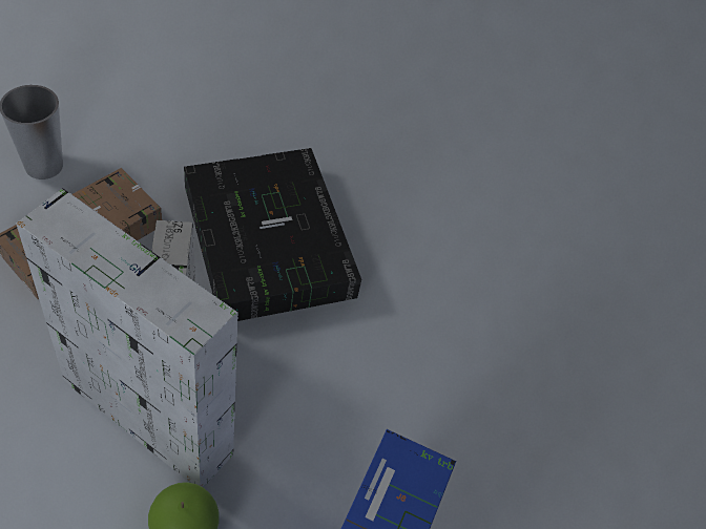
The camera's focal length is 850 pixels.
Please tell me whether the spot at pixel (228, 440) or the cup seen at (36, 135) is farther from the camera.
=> the cup seen at (36, 135)
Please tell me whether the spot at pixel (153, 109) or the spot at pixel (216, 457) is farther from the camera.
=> the spot at pixel (153, 109)
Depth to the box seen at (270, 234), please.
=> Somewhere near 103.2 cm.
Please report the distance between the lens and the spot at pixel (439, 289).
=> The camera is 106.7 cm from the spot at pixel (439, 289).
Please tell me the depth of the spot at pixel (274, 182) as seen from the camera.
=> I'd estimate 108.2 cm.
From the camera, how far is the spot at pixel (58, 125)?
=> About 104.0 cm.
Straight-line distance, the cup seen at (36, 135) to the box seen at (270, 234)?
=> Looks like 30.8 cm.
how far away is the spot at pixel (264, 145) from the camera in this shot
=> I'd say 117.5 cm.
